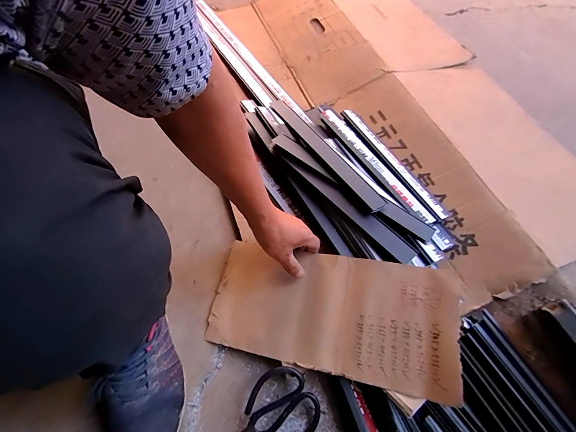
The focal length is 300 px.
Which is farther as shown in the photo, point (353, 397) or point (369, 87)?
point (369, 87)

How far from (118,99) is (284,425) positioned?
49.3cm

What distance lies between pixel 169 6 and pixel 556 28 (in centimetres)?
135.4

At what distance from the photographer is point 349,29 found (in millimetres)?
876

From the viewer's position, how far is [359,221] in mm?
548

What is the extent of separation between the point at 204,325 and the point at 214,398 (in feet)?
0.380

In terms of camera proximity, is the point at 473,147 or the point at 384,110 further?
the point at 384,110

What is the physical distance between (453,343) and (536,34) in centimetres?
112.7

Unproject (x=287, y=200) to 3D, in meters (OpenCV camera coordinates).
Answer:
(-0.002, -0.033, 0.638)

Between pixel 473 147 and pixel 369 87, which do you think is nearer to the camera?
pixel 473 147

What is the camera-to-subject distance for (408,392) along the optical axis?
430 mm

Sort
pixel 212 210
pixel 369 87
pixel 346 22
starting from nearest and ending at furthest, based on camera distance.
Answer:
1. pixel 212 210
2. pixel 369 87
3. pixel 346 22

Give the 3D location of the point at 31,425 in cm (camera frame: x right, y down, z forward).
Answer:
(-38.6, 31.6, 45.5)

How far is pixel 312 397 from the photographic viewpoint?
1.533 ft

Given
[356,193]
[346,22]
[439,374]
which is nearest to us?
[439,374]

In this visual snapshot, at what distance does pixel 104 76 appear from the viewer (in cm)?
22.6

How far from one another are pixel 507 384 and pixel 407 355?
157 millimetres

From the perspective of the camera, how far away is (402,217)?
0.551 m

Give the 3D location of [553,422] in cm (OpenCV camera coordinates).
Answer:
(38.5, 29.9, 43.7)

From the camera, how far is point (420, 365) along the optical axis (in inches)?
17.35

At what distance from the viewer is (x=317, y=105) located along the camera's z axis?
2.583 ft

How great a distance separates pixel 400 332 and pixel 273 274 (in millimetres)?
230

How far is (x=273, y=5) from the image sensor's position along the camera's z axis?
100.3cm
